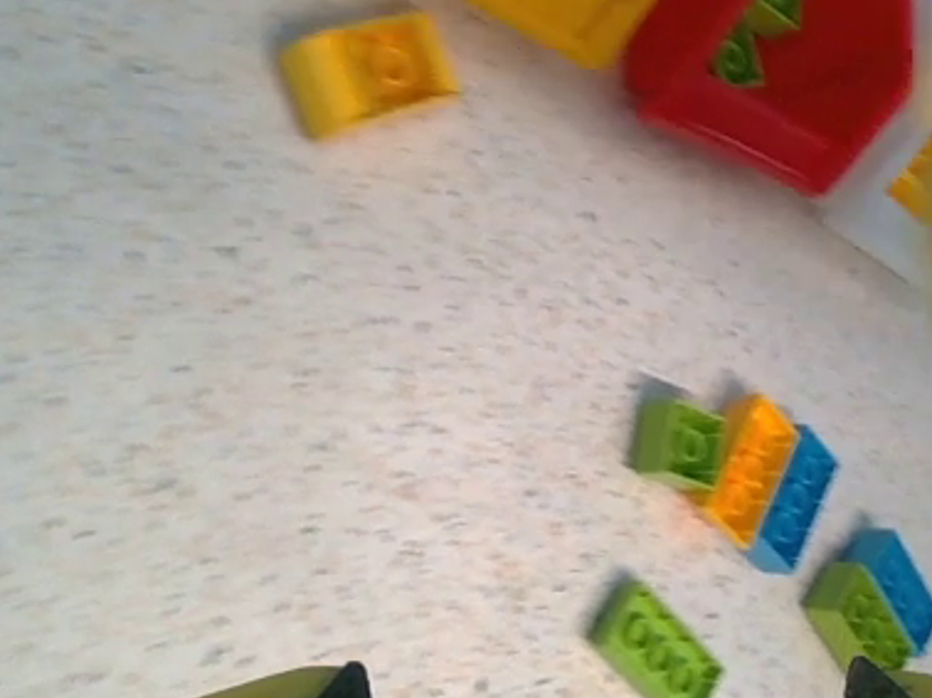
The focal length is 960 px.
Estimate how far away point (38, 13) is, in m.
0.274
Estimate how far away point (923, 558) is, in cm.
54.7
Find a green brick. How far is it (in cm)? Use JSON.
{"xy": [637, 635], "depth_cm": 39.1}
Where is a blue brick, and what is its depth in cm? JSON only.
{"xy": [807, 477], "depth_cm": 45.3}
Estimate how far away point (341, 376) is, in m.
0.326
